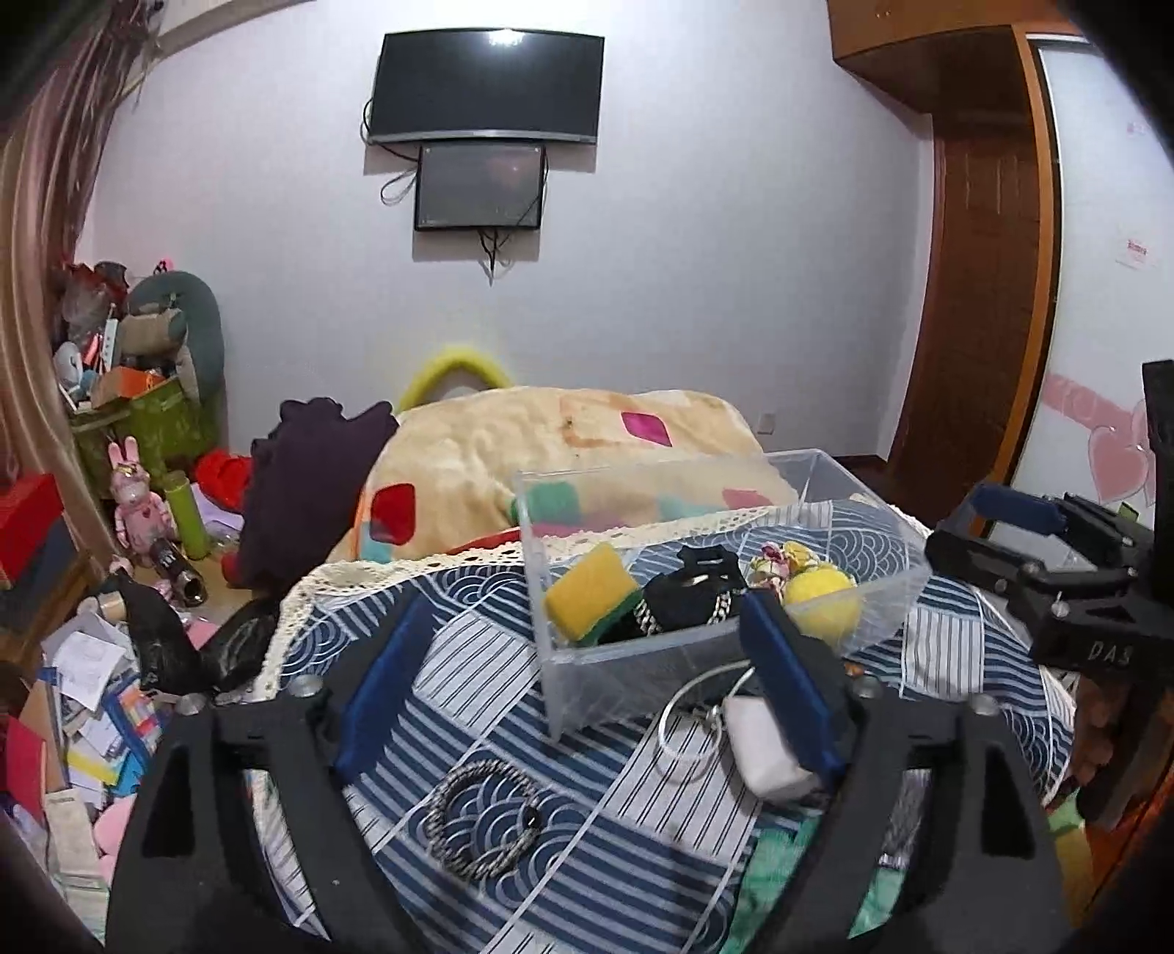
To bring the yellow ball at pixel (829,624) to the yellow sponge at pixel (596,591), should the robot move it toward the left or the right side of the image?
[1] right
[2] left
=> 2
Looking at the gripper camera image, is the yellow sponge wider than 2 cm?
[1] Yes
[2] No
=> 1
